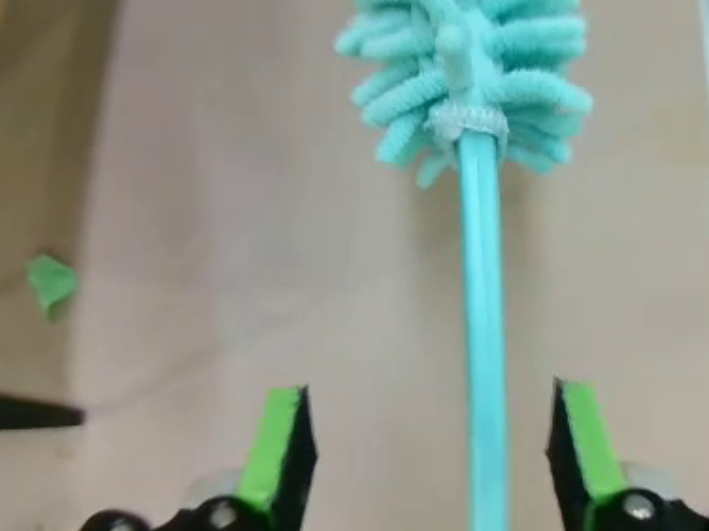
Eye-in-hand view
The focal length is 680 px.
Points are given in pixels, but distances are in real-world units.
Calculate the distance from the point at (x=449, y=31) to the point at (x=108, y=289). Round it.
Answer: Looks like 33 centimetres.
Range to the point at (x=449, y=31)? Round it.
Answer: Around 17 centimetres.
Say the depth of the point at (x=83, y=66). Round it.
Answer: Somewhere near 45 centimetres.
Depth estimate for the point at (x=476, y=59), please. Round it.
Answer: That's 17 centimetres.
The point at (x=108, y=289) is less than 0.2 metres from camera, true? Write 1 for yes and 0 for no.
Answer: 0
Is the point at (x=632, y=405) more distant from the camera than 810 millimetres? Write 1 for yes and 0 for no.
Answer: 0
